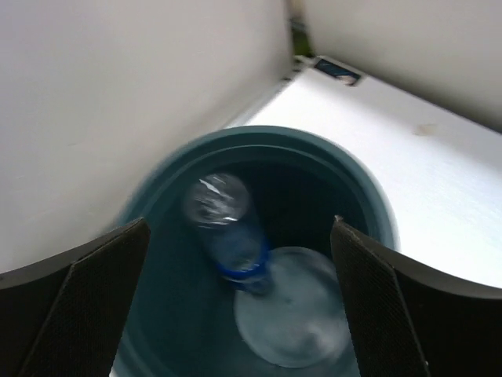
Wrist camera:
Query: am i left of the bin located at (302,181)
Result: Yep.
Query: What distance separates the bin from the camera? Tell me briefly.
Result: Roughly 0.291 metres from the viewpoint.
